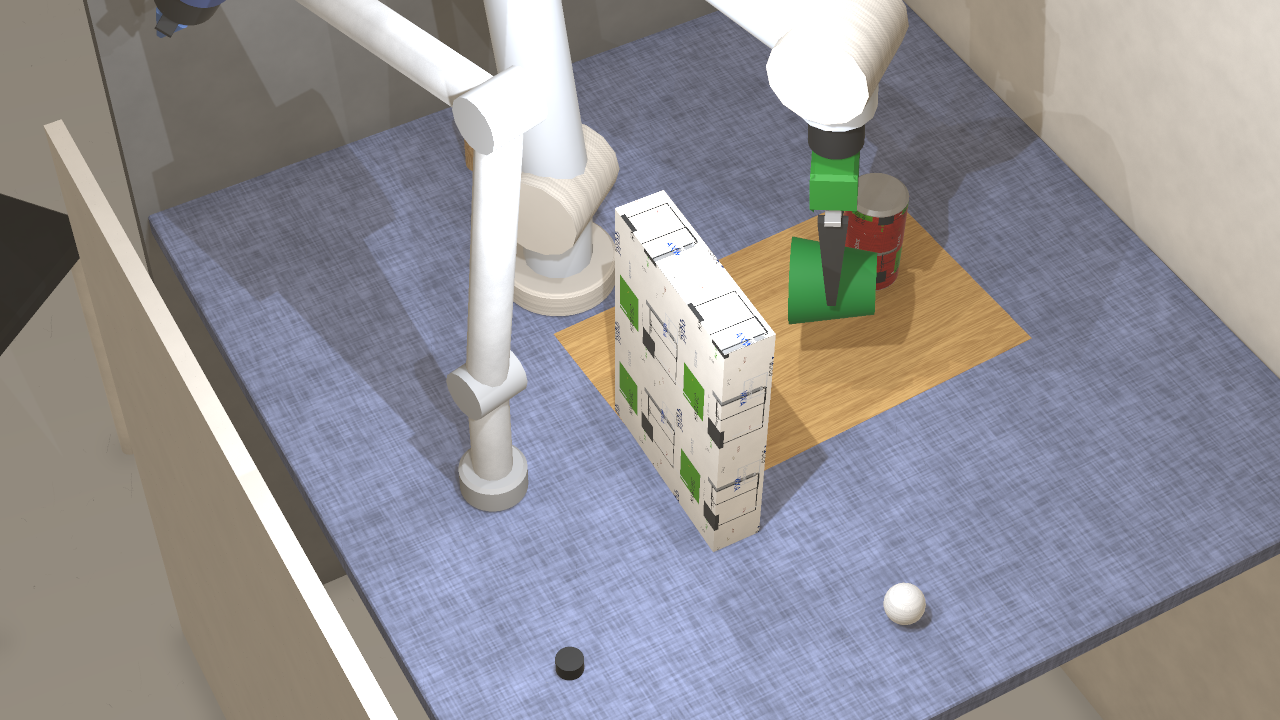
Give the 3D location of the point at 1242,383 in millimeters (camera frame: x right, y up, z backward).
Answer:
(632, -25, -2224)

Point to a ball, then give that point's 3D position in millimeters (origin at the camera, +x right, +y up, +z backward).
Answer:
(904, 603), at (249, -229, -1993)

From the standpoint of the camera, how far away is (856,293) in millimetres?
2105

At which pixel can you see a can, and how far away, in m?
[879, 223], 2.222 m

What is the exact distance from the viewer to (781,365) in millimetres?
2234

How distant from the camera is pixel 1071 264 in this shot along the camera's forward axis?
2.335 m

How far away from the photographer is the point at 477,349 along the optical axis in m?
1.934

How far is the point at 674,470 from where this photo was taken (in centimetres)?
208.9

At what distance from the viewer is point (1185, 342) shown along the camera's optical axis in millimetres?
2261

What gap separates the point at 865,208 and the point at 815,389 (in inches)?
7.73

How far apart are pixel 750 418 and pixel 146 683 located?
129.7 centimetres

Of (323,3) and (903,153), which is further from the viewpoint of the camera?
(903,153)

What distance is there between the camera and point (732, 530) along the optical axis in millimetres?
2063

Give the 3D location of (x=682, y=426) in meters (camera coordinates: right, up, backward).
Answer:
(0.041, -0.063, -2.021)

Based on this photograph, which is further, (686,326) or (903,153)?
(903,153)

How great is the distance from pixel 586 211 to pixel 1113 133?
23.90 inches

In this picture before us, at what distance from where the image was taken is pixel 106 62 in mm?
2200

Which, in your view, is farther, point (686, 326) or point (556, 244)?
point (556, 244)

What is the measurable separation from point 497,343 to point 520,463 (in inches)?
8.34
